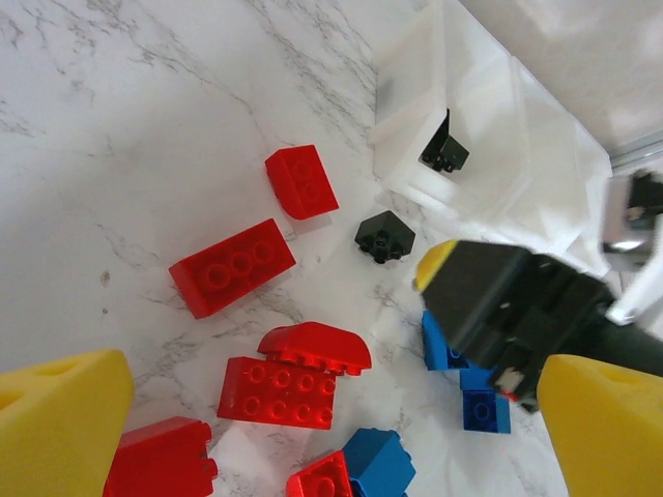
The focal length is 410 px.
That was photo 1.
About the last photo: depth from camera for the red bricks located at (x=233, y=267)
about 0.221 m

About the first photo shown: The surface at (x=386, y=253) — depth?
about 0.308 m

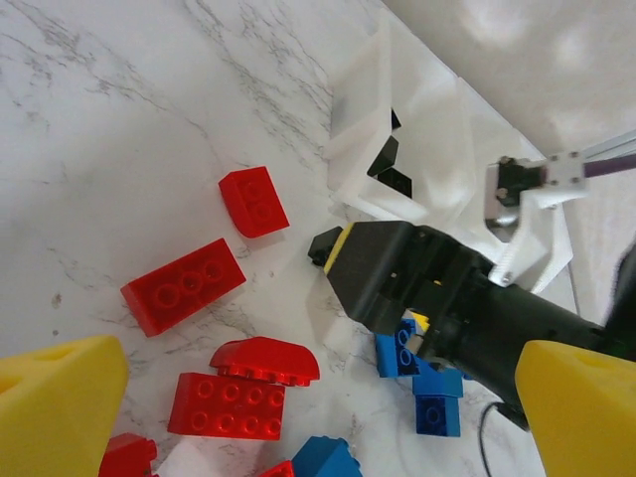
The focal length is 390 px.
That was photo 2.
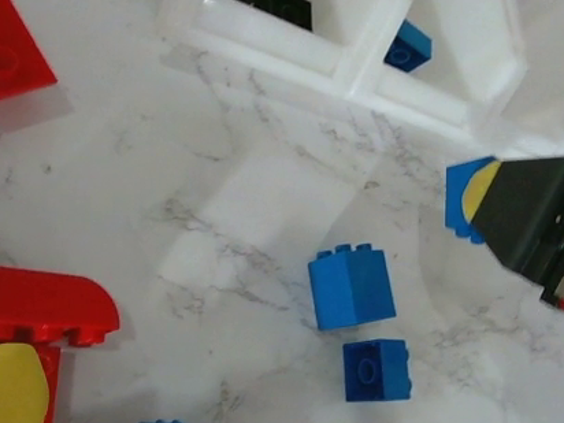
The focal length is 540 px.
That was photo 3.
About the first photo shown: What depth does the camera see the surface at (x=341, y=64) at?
about 0.358 m

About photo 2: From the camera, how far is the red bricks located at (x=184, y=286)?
about 0.223 m

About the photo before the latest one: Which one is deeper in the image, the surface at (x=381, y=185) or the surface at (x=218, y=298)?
the surface at (x=381, y=185)

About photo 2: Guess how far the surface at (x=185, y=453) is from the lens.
about 0.217 m

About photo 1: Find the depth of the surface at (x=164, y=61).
about 0.250 m

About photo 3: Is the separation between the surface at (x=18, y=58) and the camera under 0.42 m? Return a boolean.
true

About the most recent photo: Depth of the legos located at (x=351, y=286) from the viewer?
about 0.279 m

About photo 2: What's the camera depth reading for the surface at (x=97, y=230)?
about 0.221 m

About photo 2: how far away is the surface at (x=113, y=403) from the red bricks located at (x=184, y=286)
about 0.137 m

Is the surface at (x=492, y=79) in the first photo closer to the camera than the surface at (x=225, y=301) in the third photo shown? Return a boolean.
false

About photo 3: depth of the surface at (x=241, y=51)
about 0.282 m

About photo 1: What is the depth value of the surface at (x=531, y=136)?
about 0.487 m

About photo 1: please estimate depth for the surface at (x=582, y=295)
about 0.163 m

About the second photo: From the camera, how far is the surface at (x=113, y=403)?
about 0.089 m

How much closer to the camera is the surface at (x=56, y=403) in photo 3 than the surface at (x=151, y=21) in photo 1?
0.035 m

